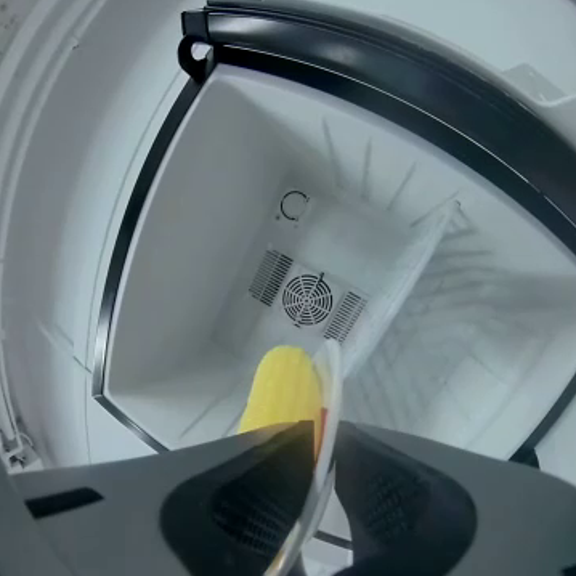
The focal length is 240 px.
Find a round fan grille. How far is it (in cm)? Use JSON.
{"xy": [307, 299], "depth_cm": 38.8}
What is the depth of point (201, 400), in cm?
31.0
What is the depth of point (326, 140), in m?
0.205
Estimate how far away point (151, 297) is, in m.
0.239
